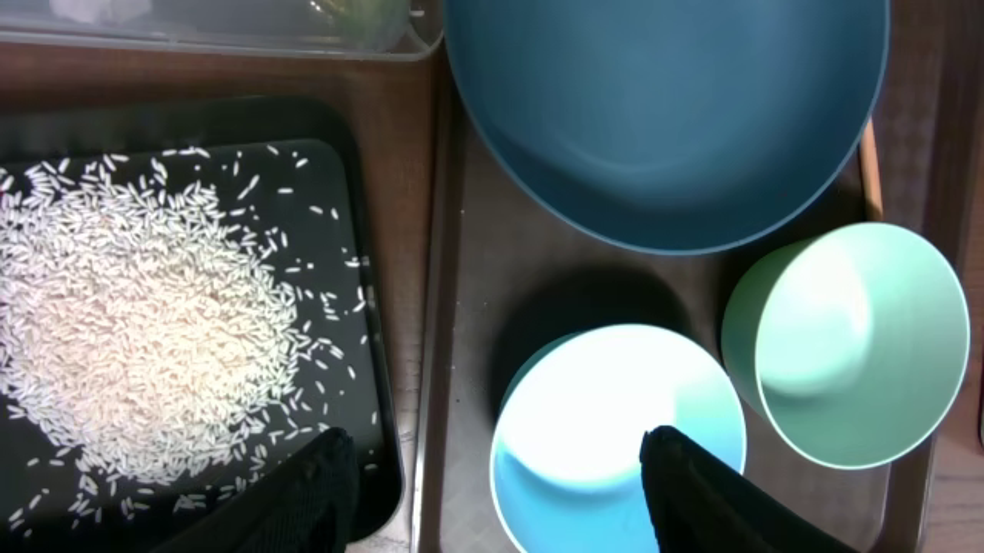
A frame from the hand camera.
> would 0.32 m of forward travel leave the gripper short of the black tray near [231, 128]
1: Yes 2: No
2
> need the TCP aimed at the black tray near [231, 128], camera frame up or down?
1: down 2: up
2
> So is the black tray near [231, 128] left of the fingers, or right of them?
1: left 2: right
1
